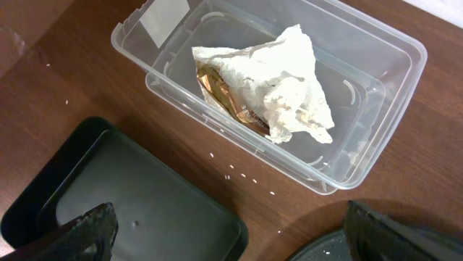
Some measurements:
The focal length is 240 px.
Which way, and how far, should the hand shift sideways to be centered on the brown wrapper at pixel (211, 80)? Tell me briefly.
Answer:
29mm left.
